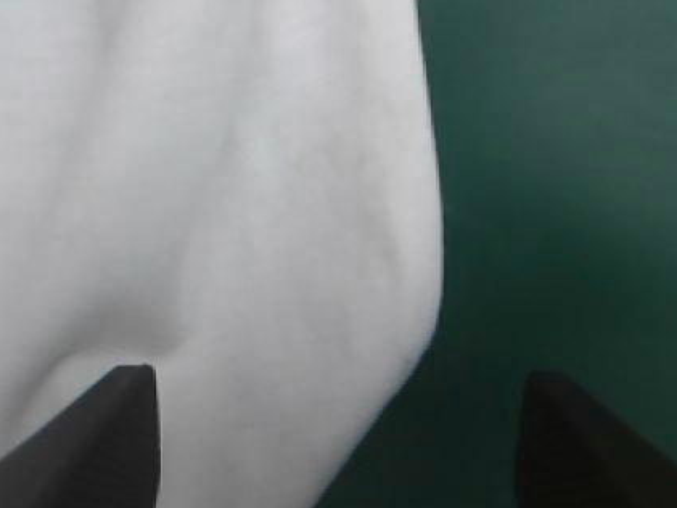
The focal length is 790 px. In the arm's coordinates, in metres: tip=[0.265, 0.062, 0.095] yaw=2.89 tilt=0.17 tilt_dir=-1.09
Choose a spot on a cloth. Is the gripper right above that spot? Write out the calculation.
Cloth: at (126, 124)
Spot straight below the gripper: (349, 371)
Offset right in the image ≈ -0.038 m
Offset up in the image ≈ 0.043 m
Image right, in the arm's axes = (cos(yaw), sin(yaw)) = (cos(2.89), sin(2.89)) = (-0.969, 0.249)
Image up, in the arm's axes = (-sin(yaw), cos(yaw)) = (-0.249, -0.969)
Move = offset right × image right + offset up × image up = -0.038 × (-0.969, 0.249) + 0.043 × (-0.249, -0.969) = (0.026, -0.051) m
Target = tip + move = (0.265, 0.062) + (0.026, -0.051) = (0.291, 0.011) m
Distance to move = √(0.026² + (-0.051)²) = 0.057 m
Lined up (within 0.02 m)? 0.057 ≥ 0.02, so no
